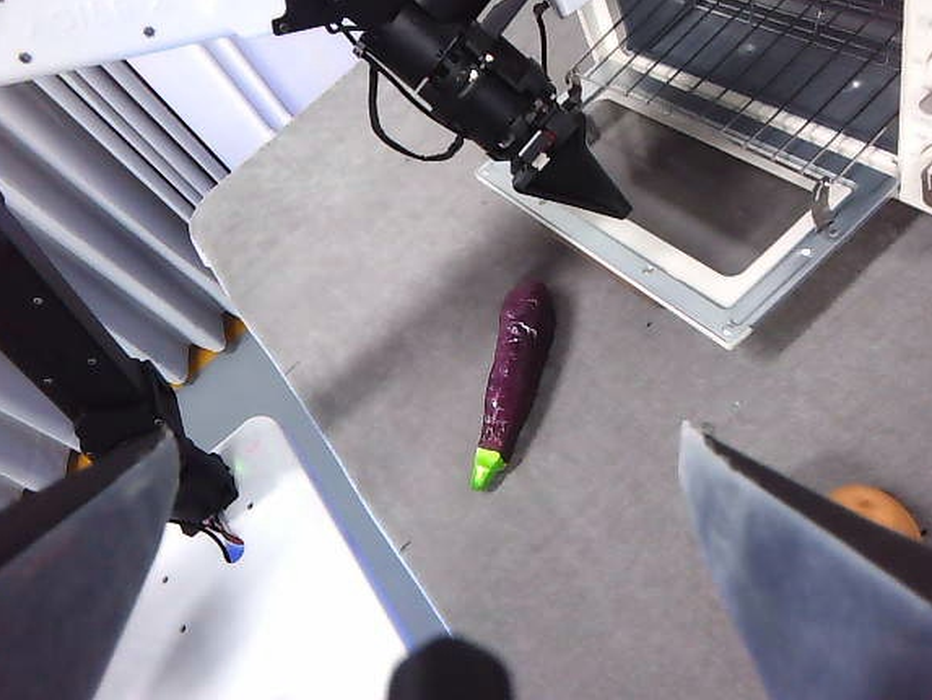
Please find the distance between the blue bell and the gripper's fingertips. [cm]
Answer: I don't see a blue bell.
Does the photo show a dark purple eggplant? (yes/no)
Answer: Yes.
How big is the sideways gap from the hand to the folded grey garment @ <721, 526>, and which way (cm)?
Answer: I can't spot any folded grey garment.
